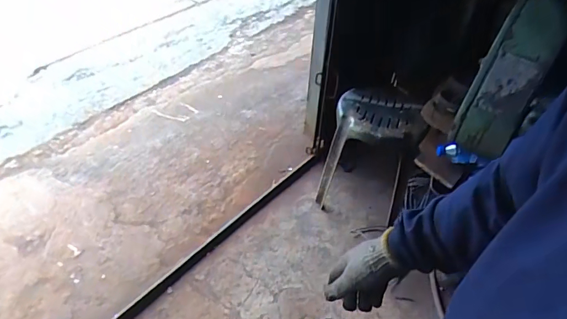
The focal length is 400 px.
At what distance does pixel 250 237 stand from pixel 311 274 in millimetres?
259

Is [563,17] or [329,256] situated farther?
[329,256]

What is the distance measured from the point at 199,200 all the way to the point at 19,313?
0.683 metres

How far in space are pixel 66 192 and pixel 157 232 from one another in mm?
584

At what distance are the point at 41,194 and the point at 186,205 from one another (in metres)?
0.701

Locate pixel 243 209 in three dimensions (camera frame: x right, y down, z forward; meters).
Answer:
(-0.151, 0.191, 1.528)

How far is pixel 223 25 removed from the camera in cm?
258.0

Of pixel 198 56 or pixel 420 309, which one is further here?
pixel 198 56

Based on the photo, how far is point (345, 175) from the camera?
1.715 m

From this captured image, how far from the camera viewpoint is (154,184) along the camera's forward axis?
1717mm

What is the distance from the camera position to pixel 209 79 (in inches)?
92.33

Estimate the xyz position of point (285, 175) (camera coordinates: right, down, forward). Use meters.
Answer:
(0.011, 0.069, 1.718)

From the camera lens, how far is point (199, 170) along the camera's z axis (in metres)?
1.686

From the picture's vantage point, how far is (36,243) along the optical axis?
1543 mm

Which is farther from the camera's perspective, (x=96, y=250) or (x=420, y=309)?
(x=96, y=250)

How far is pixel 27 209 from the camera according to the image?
1.697 m

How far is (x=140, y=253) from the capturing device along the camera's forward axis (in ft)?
4.698

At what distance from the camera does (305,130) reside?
1858 millimetres

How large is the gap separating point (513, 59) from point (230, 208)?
1034mm

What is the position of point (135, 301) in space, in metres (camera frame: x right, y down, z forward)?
(-0.479, 0.459, 1.307)

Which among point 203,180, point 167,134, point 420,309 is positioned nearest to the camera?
point 420,309

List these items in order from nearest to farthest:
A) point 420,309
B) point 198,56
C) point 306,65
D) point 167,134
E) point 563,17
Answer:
point 563,17, point 420,309, point 167,134, point 306,65, point 198,56

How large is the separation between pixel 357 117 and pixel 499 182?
93.3 cm
